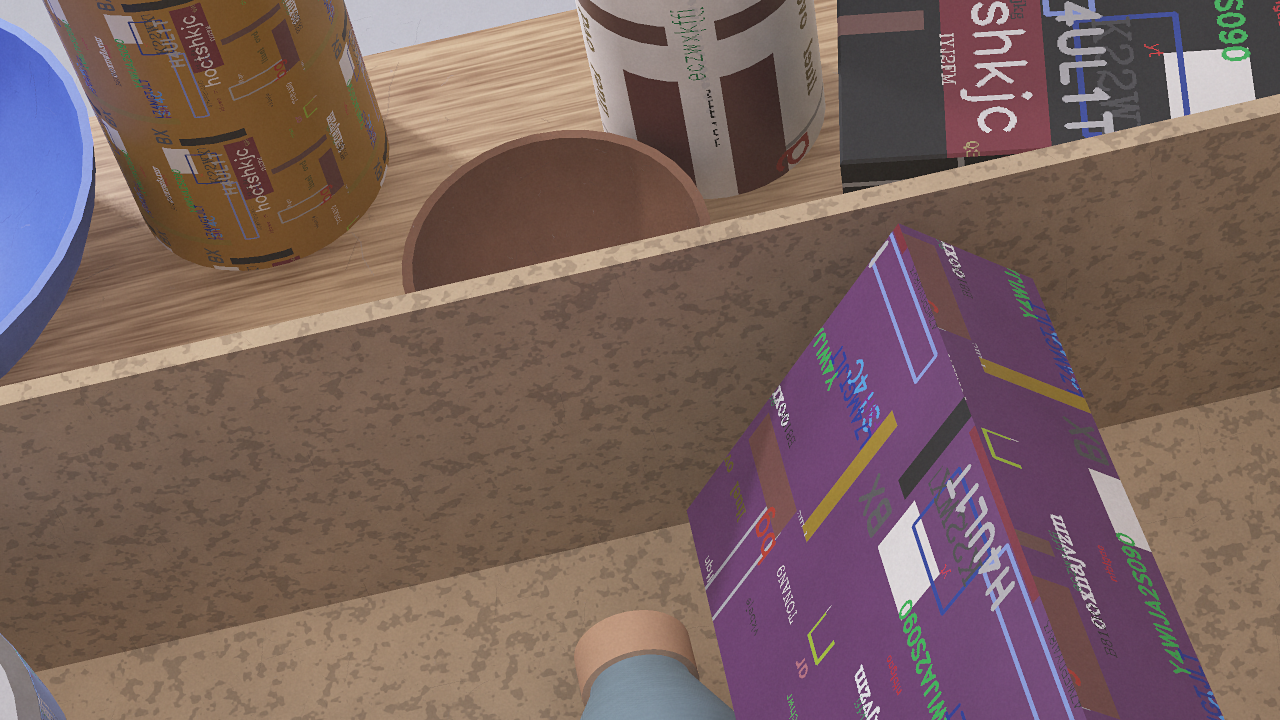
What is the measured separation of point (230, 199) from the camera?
74.2cm

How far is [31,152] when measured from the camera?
0.788m

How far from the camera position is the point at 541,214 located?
758 millimetres

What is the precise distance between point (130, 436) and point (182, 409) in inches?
0.62

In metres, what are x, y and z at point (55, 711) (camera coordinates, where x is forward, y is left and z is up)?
(0.592, 0.134, -0.081)

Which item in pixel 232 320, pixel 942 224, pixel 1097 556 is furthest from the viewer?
pixel 232 320

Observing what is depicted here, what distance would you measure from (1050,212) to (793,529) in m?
0.107

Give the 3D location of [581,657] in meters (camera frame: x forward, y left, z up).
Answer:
(0.649, 0.015, -0.075)

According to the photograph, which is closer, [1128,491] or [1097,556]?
[1097,556]

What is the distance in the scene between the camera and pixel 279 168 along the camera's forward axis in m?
0.737

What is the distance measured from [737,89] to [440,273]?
0.100 meters

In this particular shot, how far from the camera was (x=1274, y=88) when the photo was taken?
642 mm

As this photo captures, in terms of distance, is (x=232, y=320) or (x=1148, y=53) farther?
(x=232, y=320)

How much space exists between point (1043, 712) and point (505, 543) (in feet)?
0.805

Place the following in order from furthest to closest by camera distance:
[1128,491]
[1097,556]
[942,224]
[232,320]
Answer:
[232,320]
[1128,491]
[942,224]
[1097,556]

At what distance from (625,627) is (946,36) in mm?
173

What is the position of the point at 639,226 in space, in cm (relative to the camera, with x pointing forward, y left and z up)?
(75.1, 0.0, 3.9)

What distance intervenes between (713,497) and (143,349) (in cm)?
22.5

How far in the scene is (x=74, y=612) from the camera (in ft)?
2.235

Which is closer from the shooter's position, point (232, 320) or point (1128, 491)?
point (1128, 491)

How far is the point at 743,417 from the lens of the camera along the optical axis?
666mm

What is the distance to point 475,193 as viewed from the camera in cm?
74.8

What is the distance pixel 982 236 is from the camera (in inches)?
24.54
